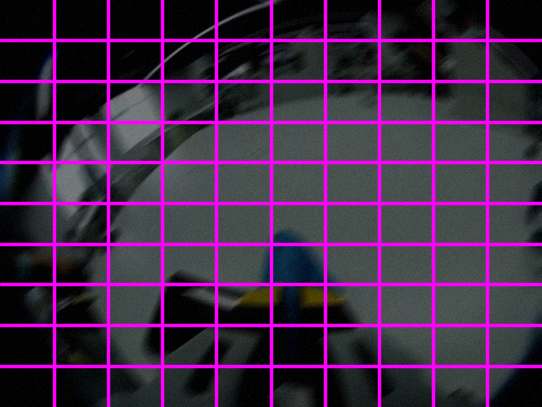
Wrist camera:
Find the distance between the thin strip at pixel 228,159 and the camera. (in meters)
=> Approx. 0.522 m.
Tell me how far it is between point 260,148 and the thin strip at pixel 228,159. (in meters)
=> Approx. 0.107 m.
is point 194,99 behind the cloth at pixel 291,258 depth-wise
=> Yes.
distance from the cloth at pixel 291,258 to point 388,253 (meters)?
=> Approx. 0.151 m.
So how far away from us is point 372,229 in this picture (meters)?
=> Approx. 0.219 m.
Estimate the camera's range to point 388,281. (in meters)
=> Approx. 0.164 m.
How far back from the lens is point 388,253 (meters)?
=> Approx. 0.188 m.
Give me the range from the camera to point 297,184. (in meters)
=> Approx. 0.333 m.
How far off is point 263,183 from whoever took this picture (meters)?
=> Approx. 0.368 m.
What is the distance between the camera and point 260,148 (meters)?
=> Approx. 0.503 m.
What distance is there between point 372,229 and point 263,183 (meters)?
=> Approx. 0.233 m.
